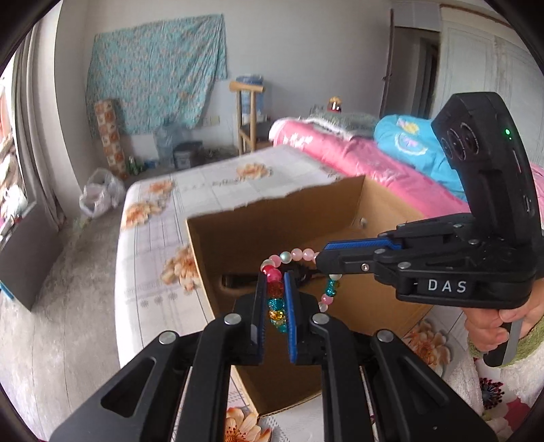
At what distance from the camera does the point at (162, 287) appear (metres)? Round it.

about 0.28 m

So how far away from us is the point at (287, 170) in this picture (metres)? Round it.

about 0.58 m

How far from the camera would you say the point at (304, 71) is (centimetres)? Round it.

about 174 cm

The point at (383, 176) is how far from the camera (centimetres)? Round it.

about 50 cm

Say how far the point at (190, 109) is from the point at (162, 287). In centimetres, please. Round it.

about 190 cm

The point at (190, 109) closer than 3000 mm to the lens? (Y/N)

Y

